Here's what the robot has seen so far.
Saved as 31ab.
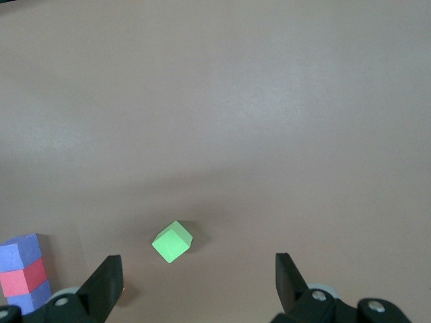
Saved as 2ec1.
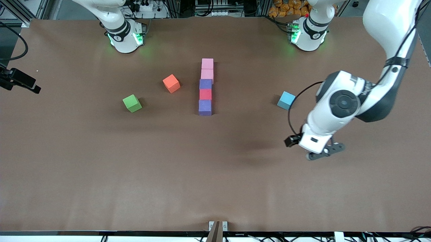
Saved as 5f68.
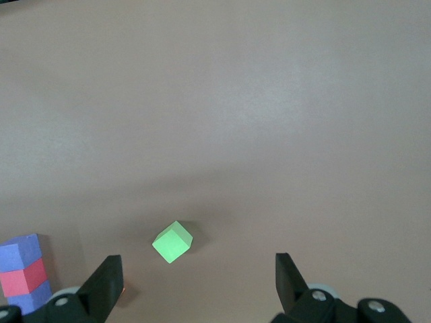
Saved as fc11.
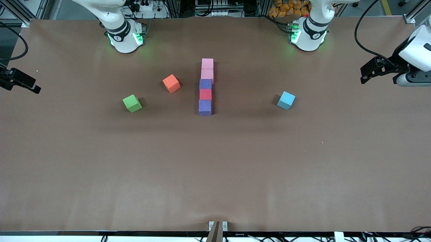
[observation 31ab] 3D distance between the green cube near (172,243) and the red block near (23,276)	346 millimetres
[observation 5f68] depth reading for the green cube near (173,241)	567 millimetres
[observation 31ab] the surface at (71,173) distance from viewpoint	623 millimetres
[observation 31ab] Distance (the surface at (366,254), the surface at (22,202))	844 millimetres
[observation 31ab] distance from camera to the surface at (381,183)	593 millimetres
